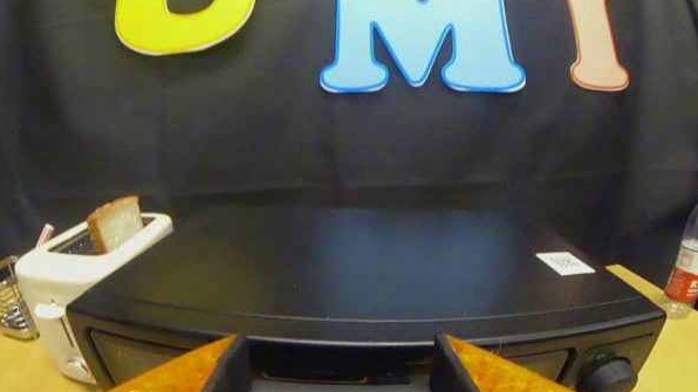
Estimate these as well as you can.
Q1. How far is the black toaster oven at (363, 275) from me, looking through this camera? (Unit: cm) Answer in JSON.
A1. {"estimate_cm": 21.6}

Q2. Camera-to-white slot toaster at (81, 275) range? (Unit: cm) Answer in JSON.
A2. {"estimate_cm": 23.5}

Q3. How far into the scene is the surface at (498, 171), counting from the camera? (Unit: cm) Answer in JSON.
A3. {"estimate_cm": 61.2}

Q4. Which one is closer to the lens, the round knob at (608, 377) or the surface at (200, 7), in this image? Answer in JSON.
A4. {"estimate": "round knob at (608, 377)"}

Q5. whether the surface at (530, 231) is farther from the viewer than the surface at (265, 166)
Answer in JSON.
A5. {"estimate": false}

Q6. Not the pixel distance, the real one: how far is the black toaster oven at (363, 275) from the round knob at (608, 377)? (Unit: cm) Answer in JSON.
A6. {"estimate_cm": 15.8}

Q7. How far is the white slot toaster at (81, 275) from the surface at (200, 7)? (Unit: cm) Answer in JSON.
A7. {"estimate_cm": 52.8}

